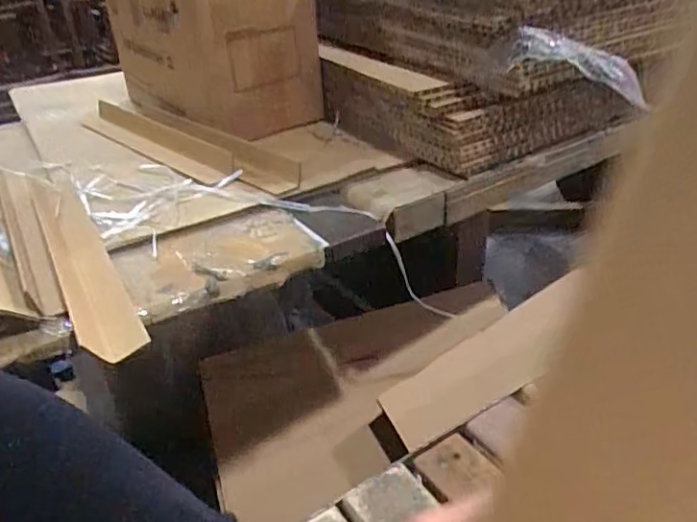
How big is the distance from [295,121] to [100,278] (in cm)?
60.7

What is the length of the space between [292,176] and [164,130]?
303 millimetres

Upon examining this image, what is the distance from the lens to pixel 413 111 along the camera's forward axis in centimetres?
97.6

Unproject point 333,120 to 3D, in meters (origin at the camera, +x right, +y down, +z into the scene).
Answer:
(-0.031, -0.292, 1.192)

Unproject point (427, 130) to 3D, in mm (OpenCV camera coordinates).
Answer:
(137, -227, 996)

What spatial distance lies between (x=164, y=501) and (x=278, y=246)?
56.8 cm

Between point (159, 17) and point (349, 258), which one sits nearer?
point (349, 258)

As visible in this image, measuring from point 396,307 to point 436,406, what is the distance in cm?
22.3

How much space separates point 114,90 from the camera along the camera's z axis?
4.337 ft

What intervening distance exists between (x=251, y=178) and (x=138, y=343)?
0.45 metres

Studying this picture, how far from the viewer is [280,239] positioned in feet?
2.79

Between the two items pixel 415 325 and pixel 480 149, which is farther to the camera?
pixel 415 325

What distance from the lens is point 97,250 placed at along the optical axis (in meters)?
0.81

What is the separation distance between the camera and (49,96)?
141.1 centimetres

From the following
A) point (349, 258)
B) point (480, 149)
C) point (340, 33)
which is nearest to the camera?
point (349, 258)

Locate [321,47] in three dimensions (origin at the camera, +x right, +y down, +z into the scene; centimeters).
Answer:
(-5.9, -45.7, 123.0)

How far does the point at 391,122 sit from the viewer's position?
105.5cm

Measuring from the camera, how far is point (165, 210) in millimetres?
895

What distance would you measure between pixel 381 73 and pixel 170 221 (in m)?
0.51

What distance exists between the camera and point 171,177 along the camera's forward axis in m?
1.02

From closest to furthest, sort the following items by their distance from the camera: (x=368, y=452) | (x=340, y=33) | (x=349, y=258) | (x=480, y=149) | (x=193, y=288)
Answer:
(x=193, y=288), (x=349, y=258), (x=480, y=149), (x=368, y=452), (x=340, y=33)

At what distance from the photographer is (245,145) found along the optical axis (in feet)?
3.28

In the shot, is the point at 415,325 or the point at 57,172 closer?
the point at 57,172
